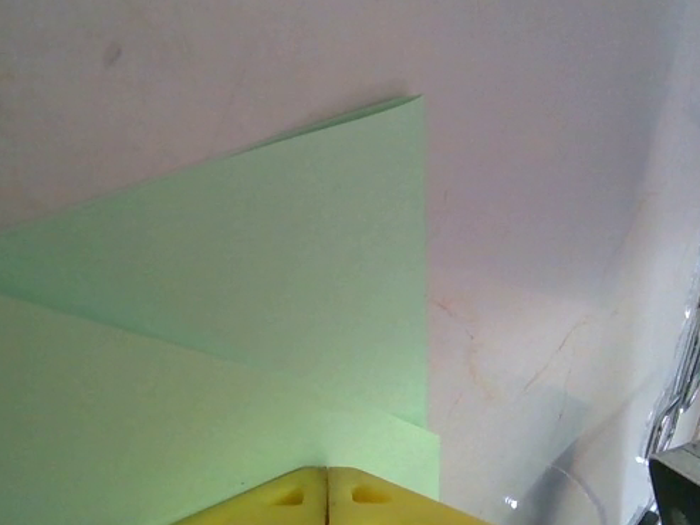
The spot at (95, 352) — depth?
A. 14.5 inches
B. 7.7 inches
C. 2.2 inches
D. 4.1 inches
C
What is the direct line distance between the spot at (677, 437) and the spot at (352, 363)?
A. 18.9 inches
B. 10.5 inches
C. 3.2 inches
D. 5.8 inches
A
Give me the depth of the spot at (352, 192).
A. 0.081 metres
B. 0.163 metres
A
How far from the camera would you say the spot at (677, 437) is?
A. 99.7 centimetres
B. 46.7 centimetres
B
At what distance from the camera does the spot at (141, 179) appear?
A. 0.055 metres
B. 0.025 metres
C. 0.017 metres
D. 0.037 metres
A
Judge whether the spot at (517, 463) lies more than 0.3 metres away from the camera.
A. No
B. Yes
A
